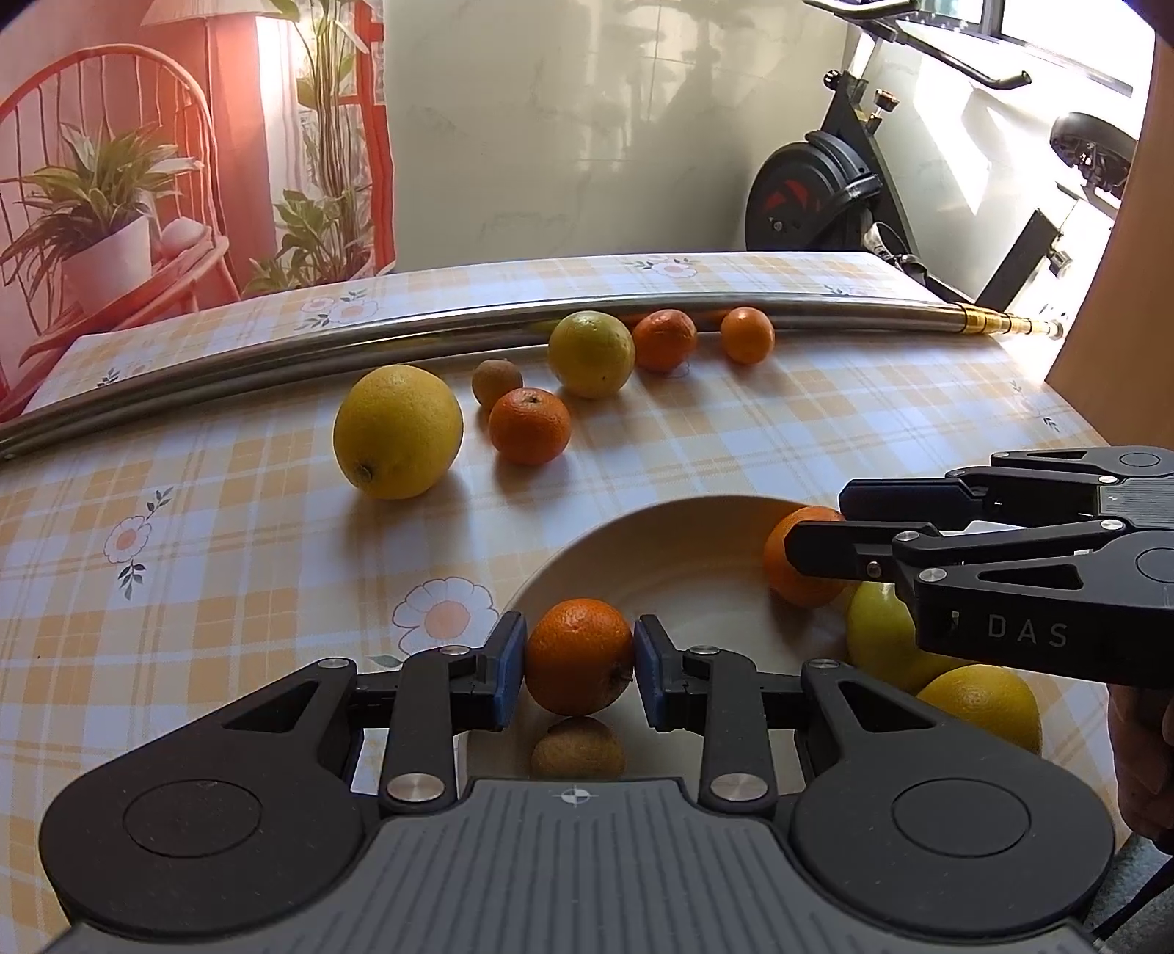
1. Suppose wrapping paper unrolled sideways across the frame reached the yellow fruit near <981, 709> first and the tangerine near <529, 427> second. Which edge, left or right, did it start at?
right
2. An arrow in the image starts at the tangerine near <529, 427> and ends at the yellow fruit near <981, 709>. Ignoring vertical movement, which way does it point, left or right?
right
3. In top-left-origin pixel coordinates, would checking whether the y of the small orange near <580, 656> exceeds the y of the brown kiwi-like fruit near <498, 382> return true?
yes
